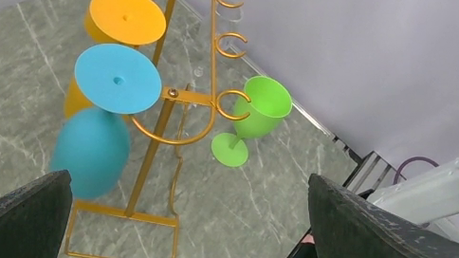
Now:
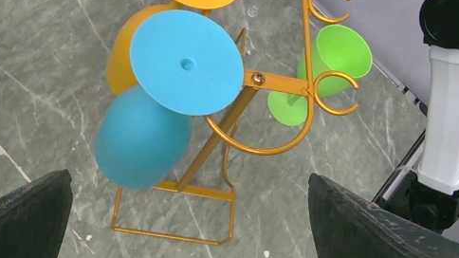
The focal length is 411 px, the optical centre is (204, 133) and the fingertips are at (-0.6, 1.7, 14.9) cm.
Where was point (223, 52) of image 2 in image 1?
[145, 72]
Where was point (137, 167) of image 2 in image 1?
[84, 175]
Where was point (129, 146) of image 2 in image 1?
[77, 155]
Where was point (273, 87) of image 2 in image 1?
[185, 99]
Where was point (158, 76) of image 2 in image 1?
[96, 87]
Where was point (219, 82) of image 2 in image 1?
[142, 93]
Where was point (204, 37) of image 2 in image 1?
[132, 62]
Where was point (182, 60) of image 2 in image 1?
[114, 77]
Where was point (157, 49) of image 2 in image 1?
[96, 69]
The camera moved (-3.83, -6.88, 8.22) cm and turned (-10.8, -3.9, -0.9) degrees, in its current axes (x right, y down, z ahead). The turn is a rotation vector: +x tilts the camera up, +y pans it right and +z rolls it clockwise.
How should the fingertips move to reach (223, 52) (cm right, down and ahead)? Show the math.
In image 1: (145, 72)
Lens distortion: small
Corrected for the turn = (145, 72) rotated by (10.8, 3.9, 0.9) degrees = (173, -10)
Parallax in y = -10 − 52 = -62 px
Pixels from centre = -10 − 133 = -143 px
Depth = (focal length × move down − pixels from centre × move ahead) ÷ parallax = (411 × (-6.88) − (-143) × 8.22) ÷ (-62) = (-2827.68 − (-1175.46)) ÷ (-62) = -1652.22 ÷ (-62) = 26.6 cm
Right of the camera = (x − centre x) × depth ÷ focal length = (223 − 204) × 26.6 ÷ 411 = 1.2 cm
Down from the camera = (y − centre y) × depth ÷ focal length = (52 − 133) × 26.6 ÷ 411 = -5.2 cm
Offset = (right, down, depth) − fingertips = (1.2, -5.2, 26.6) − (-0.6, 1.7, 14.9) = (1.8, -6.9, 11.7) cm
Between the fingers? no
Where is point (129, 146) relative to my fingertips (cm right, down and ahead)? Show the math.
In image 1: (77, 155)
Lens distortion: small
Corrected for the turn = (77, 155) rotated by (10.8, 3.9, 0.9) degrees = (107, 76)
Parallax in y = 76 − 146 = -70 px
Pixels from centre = 76 − 133 = -57 px
Depth = (focal length × move down − pixels from centre × move ahead) ÷ parallax = (411 × (-6.88) − (-57) × 8.22) ÷ (-70) = (-2827.68 − (-468.54)) ÷ (-70) = -2359.14 ÷ (-70) = 33.7 cm
Right of the camera = (x − centre x) × depth ÷ focal length = (129 − 204) × 33.7 ÷ 411 = -6.1 cm
Down from the camera = (y − centre y) × depth ÷ focal length = (146 − 133) × 33.7 ÷ 411 = 1.1 cm
Offset = (right, down, depth) − fingertips = (-6.1, 1.1, 33.7) − (-0.6, 1.7, 14.9) = (-5.5, -0.6, 18.8) cm
Between the fingers? no
